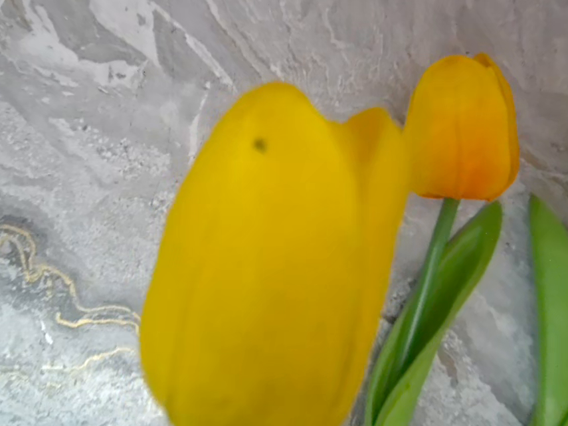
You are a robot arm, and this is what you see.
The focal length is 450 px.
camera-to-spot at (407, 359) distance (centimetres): 17.2
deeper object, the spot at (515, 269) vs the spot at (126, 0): spot at (515, 269)
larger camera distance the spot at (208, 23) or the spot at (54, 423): spot at (54, 423)
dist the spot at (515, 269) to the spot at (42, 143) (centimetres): 18.4
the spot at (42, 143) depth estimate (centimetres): 16.1
